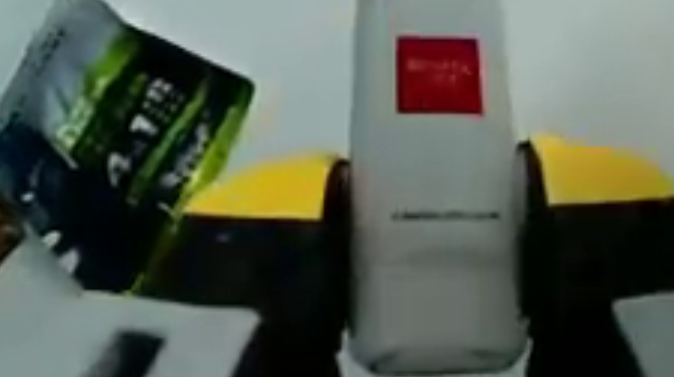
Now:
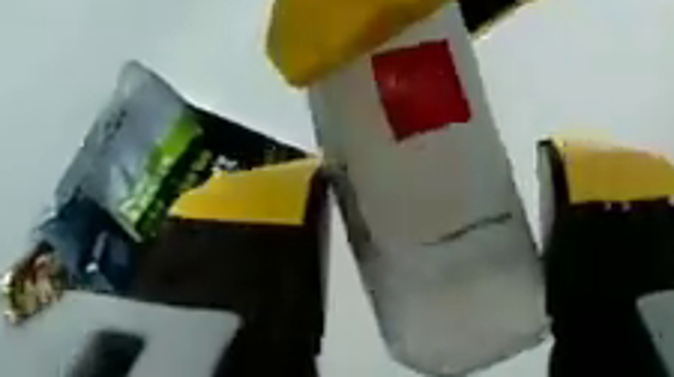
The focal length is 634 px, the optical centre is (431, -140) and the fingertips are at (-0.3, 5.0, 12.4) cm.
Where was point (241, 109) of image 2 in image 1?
[175, 28]
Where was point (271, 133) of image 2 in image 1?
[205, 54]
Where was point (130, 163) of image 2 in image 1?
[66, 85]
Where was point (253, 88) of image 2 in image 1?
[188, 6]
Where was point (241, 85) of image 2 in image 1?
[174, 4]
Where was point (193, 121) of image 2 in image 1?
[129, 41]
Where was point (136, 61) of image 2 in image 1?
out of view
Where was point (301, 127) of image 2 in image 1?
[234, 48]
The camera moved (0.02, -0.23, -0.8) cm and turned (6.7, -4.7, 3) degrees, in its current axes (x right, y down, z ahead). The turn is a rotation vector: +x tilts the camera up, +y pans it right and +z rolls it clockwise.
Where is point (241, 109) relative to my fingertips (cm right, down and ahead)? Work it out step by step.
Same point in image 1: (175, 28)
Lens distortion: too large to triangulate
Depth by eye ≈ 26.5 cm
Right of the camera ≈ -8.7 cm
Down from the camera ≈ 11.4 cm
Offset = (right, down, depth) − fingertips = (-8.7, 11.4, 26.5) − (-0.3, 5.0, 12.4) = (-8.4, 6.4, 14.1) cm
Would the fingertips close on that exact spot? no
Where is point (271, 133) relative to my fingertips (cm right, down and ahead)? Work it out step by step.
Same point in image 1: (205, 54)
Lens distortion: too large to triangulate
Depth by eye ≈ 24.9 cm
Right of the camera ≈ -6.9 cm
Down from the camera ≈ 11.8 cm
Offset = (right, down, depth) − fingertips = (-6.9, 11.8, 24.9) − (-0.3, 5.0, 12.4) = (-6.6, 6.8, 12.5) cm
Would the fingertips close on that exact spot? no
